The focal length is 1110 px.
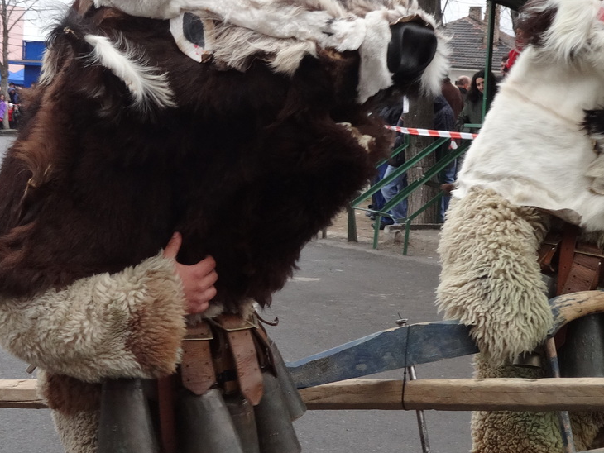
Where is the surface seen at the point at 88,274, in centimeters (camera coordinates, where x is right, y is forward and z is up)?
(-43, 219, -10)

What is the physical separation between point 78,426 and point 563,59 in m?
1.70

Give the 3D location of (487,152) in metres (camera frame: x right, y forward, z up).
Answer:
(0.54, 3.26, 0.21)

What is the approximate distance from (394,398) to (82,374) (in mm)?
760

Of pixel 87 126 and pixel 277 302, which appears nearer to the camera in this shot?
pixel 87 126

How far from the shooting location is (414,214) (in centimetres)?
1195

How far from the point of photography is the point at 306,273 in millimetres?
10210

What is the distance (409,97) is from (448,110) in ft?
37.4

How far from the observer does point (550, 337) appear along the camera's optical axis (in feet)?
10.0

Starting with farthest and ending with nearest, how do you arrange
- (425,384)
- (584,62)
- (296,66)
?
1. (584,62)
2. (425,384)
3. (296,66)

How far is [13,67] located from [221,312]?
72999 mm

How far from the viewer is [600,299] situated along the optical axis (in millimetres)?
3013

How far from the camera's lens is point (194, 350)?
7.51 feet

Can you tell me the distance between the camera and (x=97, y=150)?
7.10ft

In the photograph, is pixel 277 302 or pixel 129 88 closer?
pixel 129 88

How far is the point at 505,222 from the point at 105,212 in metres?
1.33

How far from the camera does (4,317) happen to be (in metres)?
2.24

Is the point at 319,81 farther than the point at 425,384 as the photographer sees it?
No

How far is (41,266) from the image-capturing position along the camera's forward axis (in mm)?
2175

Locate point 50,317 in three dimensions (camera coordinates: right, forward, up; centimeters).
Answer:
(-50, 216, -18)

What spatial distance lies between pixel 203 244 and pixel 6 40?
54.1 m

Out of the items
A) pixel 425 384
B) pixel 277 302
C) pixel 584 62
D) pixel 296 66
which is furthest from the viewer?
pixel 277 302

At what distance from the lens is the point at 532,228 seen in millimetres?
3125
